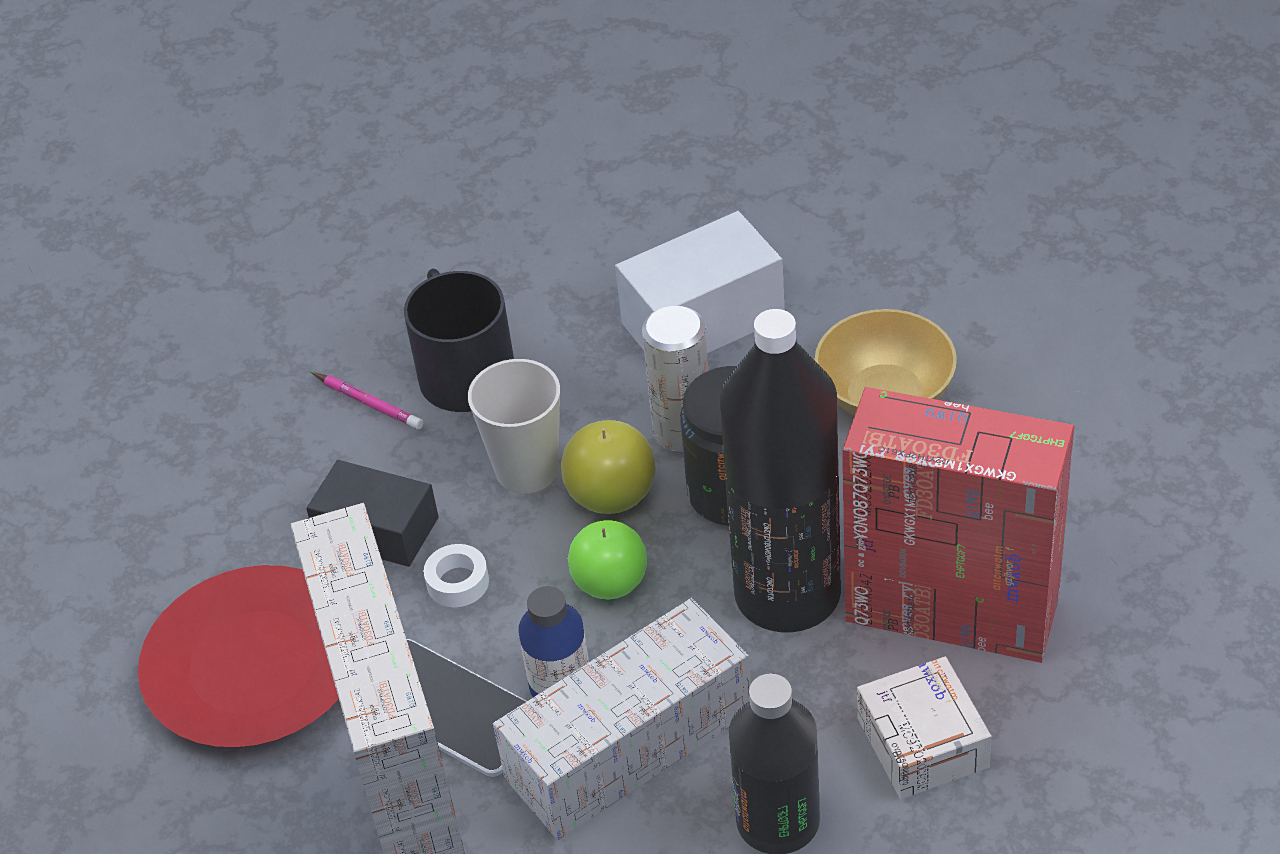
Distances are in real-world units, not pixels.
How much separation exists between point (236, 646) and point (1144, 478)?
0.77 meters

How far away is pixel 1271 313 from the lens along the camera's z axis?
6.822 feet

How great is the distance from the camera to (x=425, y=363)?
2042mm

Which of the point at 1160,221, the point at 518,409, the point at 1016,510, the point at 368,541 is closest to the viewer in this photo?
the point at 368,541

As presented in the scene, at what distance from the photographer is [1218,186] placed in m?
2.20

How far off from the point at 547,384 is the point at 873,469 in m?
0.35

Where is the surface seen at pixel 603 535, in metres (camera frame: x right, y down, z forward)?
(-0.030, 0.088, 1.883)

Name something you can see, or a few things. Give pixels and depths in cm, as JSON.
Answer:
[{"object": "box", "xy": [923, 727], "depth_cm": 175.6}]

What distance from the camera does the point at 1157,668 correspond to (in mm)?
1829

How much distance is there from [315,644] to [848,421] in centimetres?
50.1

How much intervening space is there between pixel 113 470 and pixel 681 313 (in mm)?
532

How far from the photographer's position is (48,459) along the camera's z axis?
2074 millimetres

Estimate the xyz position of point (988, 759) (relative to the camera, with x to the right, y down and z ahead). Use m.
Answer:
(0.266, 0.254, 1.769)

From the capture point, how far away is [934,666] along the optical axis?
1794mm

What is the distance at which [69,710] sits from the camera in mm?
1883

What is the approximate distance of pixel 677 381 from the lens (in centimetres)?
195.0

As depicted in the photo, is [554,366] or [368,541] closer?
[368,541]

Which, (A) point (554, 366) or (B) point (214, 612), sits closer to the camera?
(B) point (214, 612)
